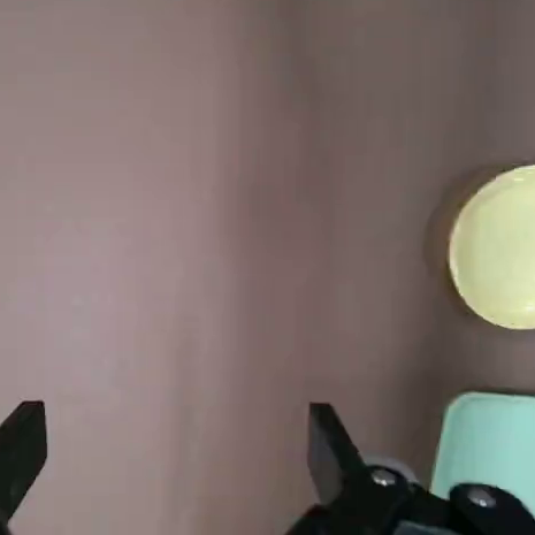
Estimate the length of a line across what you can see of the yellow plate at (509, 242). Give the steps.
Real size: about 17.9 cm
Edge pixels: (509, 172), (509, 327)
Size in the image = 327 - 172 = 155 px
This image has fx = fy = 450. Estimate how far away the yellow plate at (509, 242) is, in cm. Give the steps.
Distance from the camera = focal length * real size / size in the image = 450 * 17.9 / 155 = 52.0 cm
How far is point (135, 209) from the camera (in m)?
0.50
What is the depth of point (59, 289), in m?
0.51
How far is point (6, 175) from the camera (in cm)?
49.0
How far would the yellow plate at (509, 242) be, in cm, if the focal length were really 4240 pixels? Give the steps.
Distance from the camera = focal length * real size / size in the image = 4240 * 17.9 / 155 = 489.7 cm
